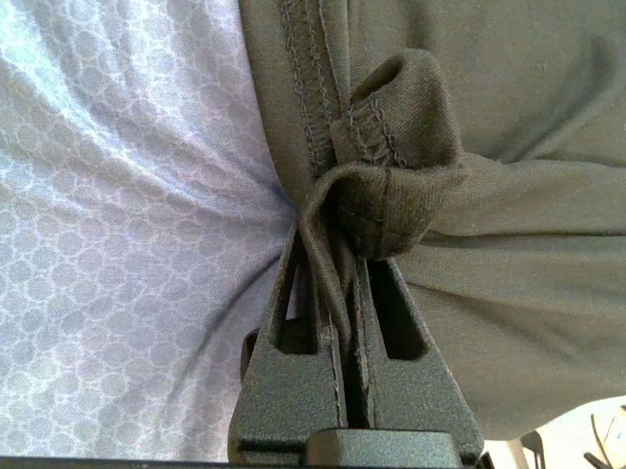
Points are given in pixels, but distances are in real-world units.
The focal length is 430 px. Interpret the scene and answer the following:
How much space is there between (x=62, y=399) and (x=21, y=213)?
2.11 inches

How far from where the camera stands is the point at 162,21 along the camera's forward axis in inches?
4.28

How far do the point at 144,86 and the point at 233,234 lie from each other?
0.149ft

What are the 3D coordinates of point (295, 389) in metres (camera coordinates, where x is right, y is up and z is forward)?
(-0.003, -0.028, 0.075)

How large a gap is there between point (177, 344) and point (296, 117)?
72 mm

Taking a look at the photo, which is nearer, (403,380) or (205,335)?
(403,380)

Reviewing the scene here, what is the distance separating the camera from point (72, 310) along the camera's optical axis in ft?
0.378

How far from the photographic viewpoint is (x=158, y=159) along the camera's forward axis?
0.112 m

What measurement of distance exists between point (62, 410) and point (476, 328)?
138 millimetres

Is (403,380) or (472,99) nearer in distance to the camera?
(403,380)

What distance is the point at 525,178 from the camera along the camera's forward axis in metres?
0.155

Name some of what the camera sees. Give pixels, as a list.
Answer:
- bunched hem (387, 196)

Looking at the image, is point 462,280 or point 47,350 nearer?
point 47,350

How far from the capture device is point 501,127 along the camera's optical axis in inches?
6.47

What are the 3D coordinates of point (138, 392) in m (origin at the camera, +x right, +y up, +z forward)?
(-0.050, -0.046, 0.120)

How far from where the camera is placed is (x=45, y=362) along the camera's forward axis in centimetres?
11.6

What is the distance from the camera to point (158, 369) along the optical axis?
12.0 centimetres

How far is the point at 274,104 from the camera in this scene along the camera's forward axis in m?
0.113
